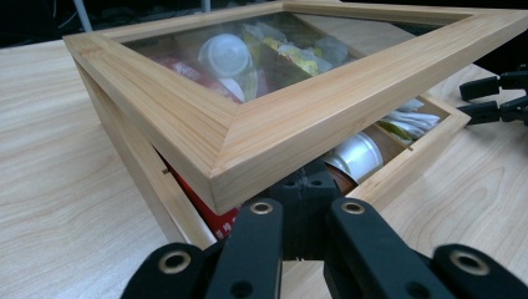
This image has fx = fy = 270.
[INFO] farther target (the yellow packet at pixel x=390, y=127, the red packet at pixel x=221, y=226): The yellow packet.
